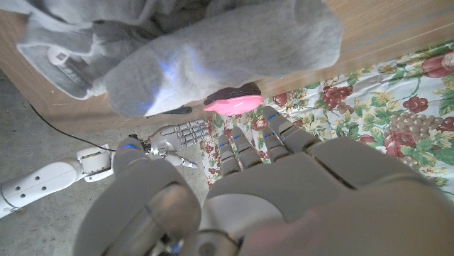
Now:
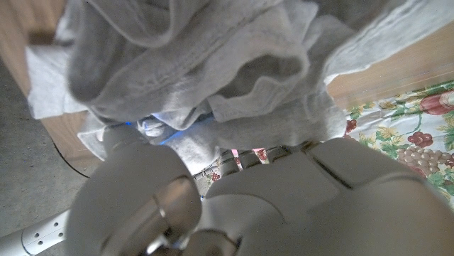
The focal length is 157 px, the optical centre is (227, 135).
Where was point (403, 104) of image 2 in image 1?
[404, 67]
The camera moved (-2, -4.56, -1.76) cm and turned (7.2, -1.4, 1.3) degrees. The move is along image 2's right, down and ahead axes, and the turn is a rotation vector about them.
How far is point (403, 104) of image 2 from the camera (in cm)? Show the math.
Match in image 1: (404, 67)
Lens distortion: small, but non-square pixels can throw off triangulation
Depth ≈ 45.1 cm
